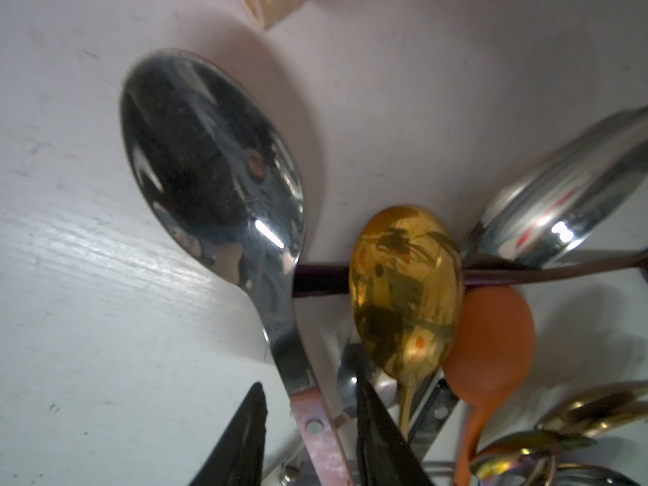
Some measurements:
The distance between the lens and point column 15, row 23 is 2.2 inches.
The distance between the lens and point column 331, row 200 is 3.4 inches.
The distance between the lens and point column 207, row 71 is 2.4 inches.
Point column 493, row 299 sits 4.1 inches from the camera.
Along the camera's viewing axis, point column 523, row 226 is 3.5 inches out.
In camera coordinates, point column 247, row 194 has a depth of 2.8 inches.
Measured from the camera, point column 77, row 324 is 3.3 inches away.
